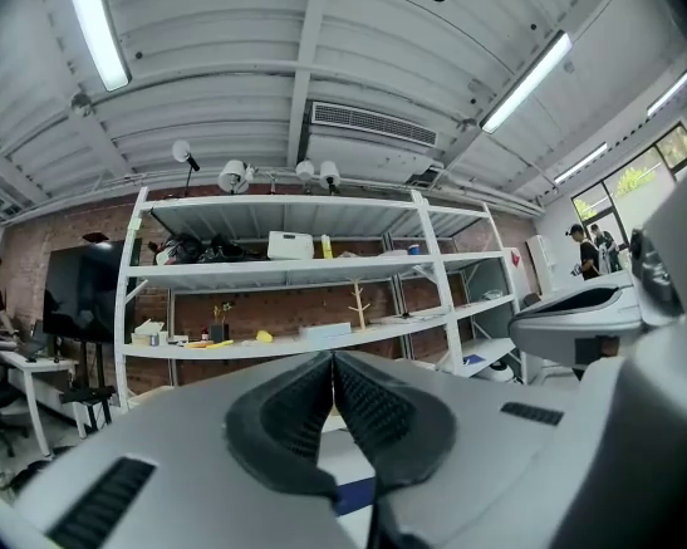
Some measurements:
Input: Kindly provide the distance between the spot at pixel 435,114 and the spot at pixel 334,136. Report lengths in meters.
Output: 1.11 meters
Input: Identify whichever of the spot at pixel 435,202 and the spot at pixel 451,128 lies farther from the camera.
Output: the spot at pixel 435,202
Input: farther from camera: the spot at pixel 334,136 or the spot at pixel 389,332?
Output: the spot at pixel 334,136
Input: Distance from the spot at pixel 435,202 to the spot at pixel 389,332? Report lengths in meters.
Output: 2.14 meters
Input: In this picture, how far from the camera is the spot at pixel 435,114? Report lengths in meters.
Output: 1.45 meters
Input: Order the spot at pixel 302,308 and the spot at pixel 386,181 by distance to the camera: which is closest?
Output: the spot at pixel 302,308
